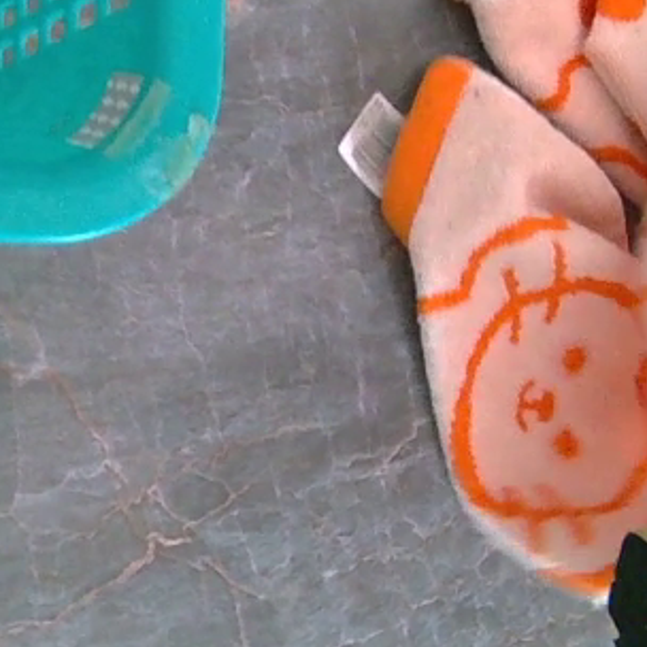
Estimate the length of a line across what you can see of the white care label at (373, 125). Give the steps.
Physical size ≈ 3.2 cm
Edges: (358, 177), (382, 96)
Size in pixels = √((382 - 358)² + (177 - 96)²) = 84 px
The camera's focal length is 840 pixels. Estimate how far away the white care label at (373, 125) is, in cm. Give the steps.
Distance = focal length × physical size / size in pixels = 840 × 3.2 / 84 = 32.0 cm
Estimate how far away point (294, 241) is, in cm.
28.6
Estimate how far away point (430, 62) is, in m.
0.31
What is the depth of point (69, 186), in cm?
14.6
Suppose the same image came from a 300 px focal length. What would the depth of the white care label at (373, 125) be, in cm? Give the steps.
Distance = focal length × physical size / size in pixels = 300 × 3.2 / 84 = 11.4 cm
